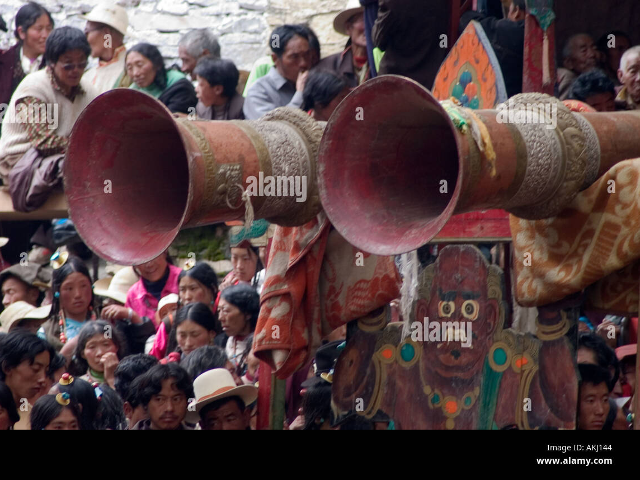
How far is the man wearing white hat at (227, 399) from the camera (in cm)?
1173.4
